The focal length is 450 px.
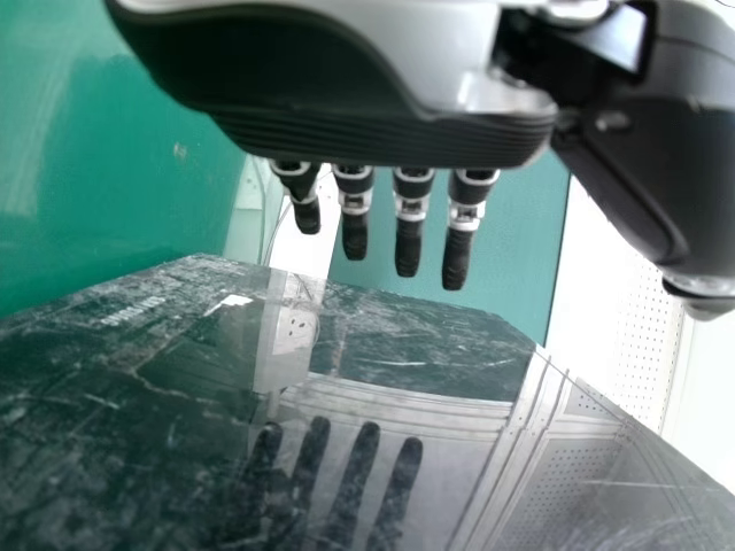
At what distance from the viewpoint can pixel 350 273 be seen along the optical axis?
2.983 ft
